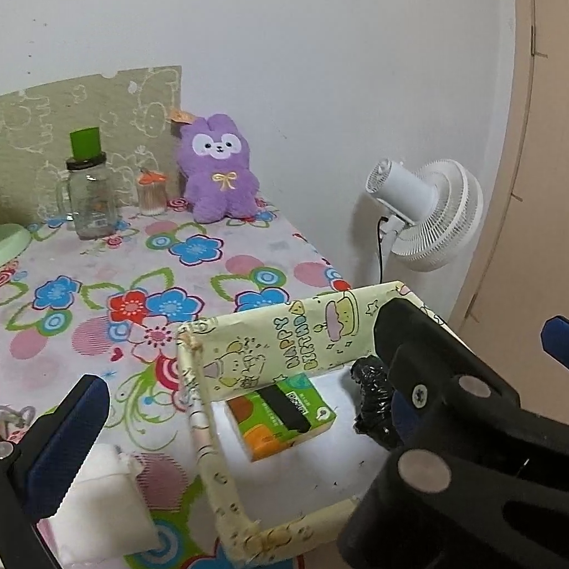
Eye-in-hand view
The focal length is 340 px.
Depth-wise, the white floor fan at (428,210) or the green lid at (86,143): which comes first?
The green lid is closer.
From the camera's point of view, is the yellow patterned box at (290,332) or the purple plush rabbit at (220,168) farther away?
The purple plush rabbit is farther.
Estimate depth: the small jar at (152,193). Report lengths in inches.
Roughly 23.6 inches from the viewpoint.
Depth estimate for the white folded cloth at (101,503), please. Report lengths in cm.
It's 17.4 centimetres away.
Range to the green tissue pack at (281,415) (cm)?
The depth is 24.1 centimetres.
